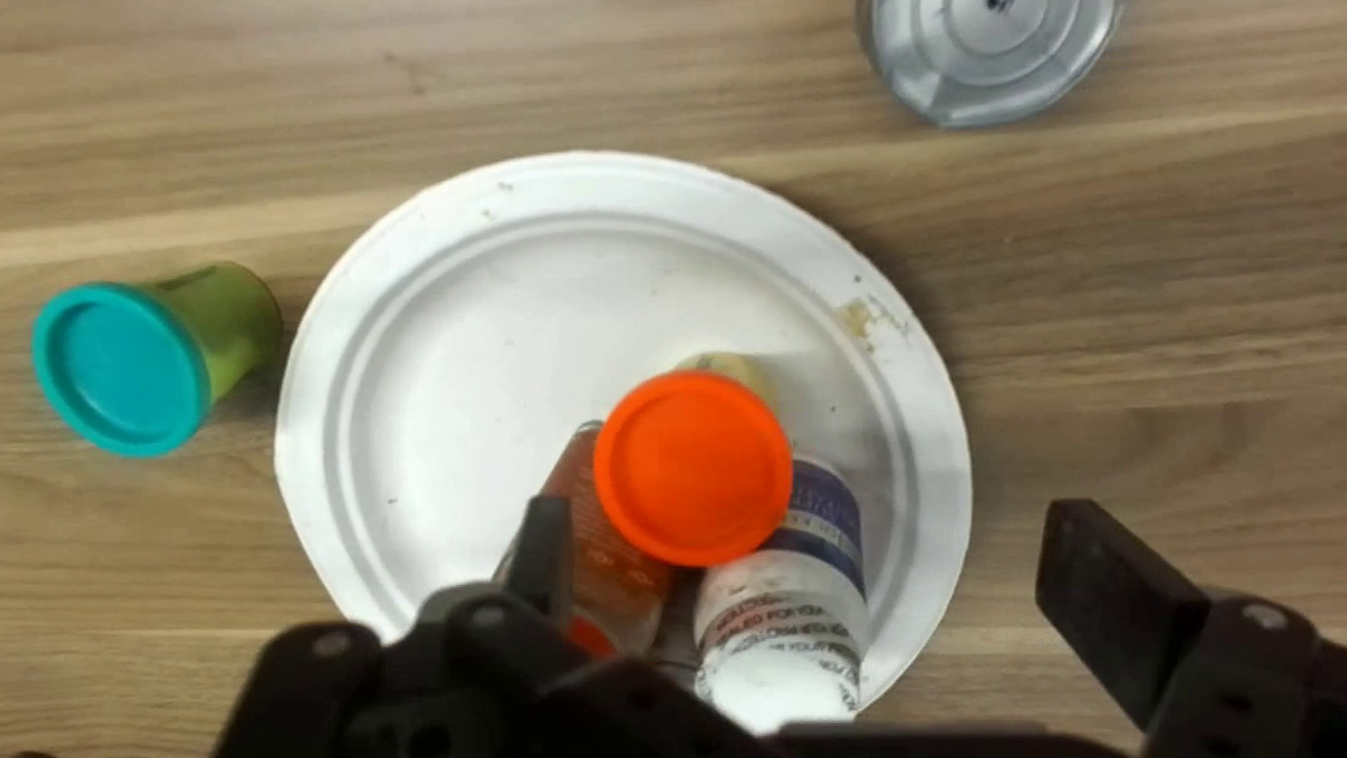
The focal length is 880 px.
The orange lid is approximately 5.1 centimeters in width.
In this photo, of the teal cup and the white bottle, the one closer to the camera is the white bottle.
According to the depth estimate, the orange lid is 22.4 centimeters from the camera.
